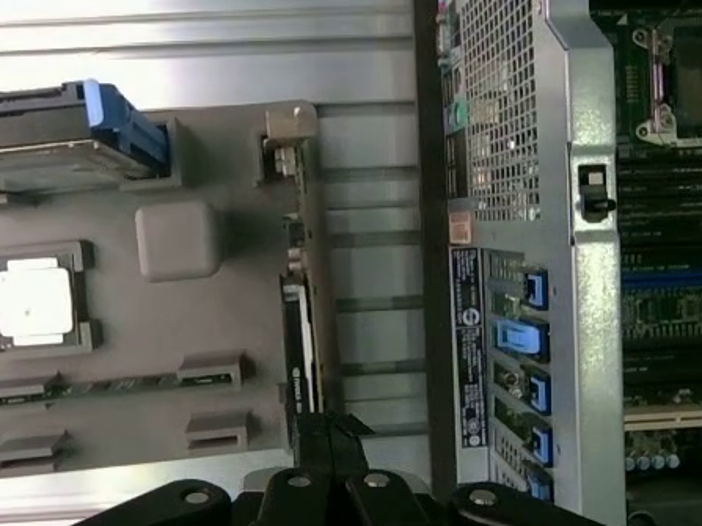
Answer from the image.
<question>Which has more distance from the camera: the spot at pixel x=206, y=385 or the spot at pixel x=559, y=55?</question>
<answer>the spot at pixel x=206, y=385</answer>
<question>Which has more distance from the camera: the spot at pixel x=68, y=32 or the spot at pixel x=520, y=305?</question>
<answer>the spot at pixel x=68, y=32</answer>
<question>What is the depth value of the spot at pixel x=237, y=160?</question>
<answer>365mm</answer>
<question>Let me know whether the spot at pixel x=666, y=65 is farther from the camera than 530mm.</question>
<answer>nope</answer>
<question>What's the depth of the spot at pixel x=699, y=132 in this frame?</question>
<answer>380mm</answer>
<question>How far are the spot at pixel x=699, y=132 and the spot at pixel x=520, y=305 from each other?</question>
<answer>198mm</answer>
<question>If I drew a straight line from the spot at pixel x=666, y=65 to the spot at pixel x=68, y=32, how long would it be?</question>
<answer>358mm</answer>
